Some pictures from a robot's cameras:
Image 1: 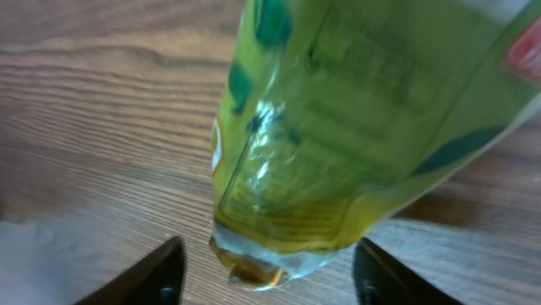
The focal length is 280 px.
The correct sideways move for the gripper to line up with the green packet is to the right.
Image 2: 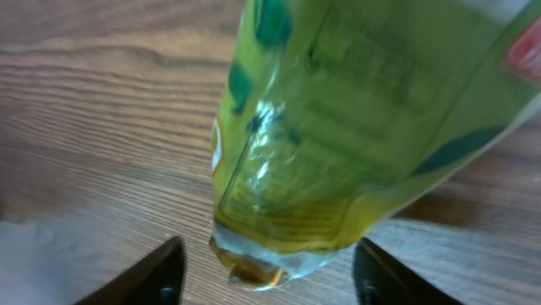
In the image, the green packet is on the right.
